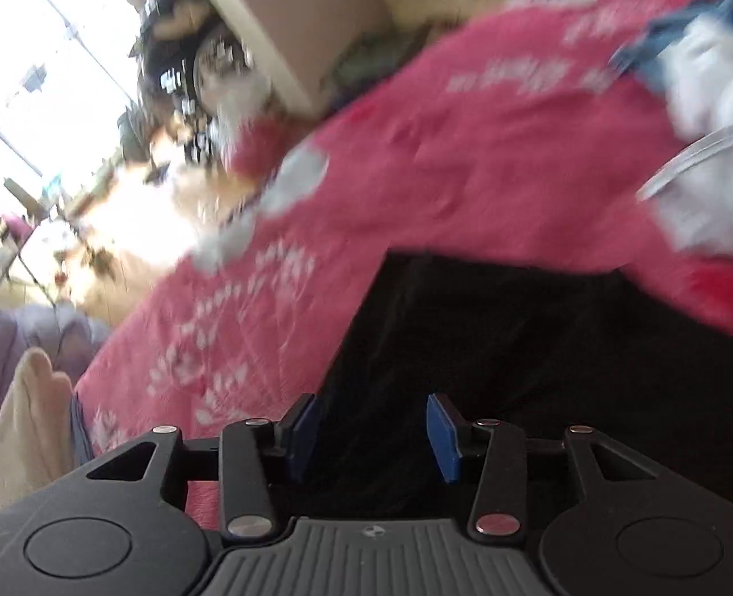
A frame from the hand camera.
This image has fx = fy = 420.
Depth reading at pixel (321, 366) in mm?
303 mm
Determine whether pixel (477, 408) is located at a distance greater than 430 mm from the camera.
no
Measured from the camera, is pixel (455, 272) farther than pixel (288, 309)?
no
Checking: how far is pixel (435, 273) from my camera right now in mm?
295 mm
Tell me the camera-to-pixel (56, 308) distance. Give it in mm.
911 mm
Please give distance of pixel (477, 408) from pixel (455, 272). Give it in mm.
97 mm
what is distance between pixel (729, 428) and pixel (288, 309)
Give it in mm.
327 mm
